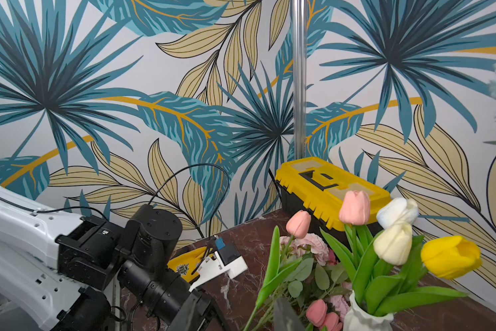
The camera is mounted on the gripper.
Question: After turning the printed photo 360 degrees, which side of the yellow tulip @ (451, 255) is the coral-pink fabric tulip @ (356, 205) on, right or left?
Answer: Left.

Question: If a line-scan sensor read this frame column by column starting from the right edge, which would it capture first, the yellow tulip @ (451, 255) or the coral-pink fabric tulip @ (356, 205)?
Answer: The yellow tulip.

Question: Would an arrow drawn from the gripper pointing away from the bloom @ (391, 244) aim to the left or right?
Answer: Left.

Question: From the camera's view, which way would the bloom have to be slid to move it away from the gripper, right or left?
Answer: Right.

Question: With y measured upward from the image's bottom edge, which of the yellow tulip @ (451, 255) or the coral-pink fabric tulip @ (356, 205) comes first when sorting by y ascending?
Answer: The yellow tulip.

